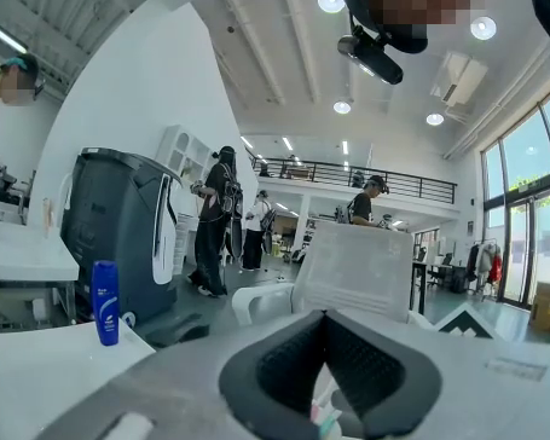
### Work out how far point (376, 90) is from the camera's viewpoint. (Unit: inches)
The depth is 165.4in.

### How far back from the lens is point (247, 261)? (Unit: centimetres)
About 328.5cm.

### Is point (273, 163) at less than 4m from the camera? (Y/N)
N.

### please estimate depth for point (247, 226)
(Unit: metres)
Its depth is about 3.413m.

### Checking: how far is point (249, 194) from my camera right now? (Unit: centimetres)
Its depth is about 437.7cm.

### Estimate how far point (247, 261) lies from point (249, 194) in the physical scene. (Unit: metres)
My estimate is 1.745m.

